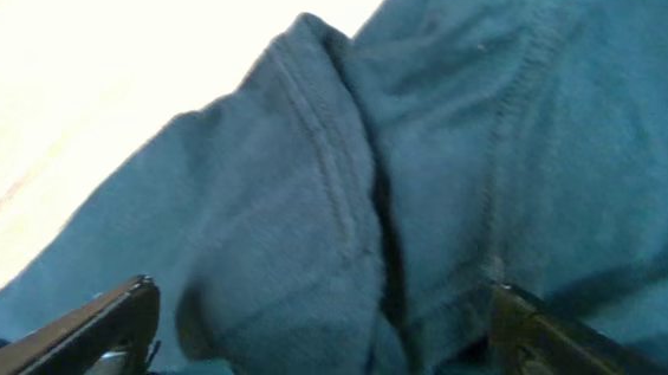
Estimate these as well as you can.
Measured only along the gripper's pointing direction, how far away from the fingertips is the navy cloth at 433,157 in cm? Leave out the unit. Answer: 5.5
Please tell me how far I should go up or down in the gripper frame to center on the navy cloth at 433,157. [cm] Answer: 1.2 up
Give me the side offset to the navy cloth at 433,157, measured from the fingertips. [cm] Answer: 3.9 right
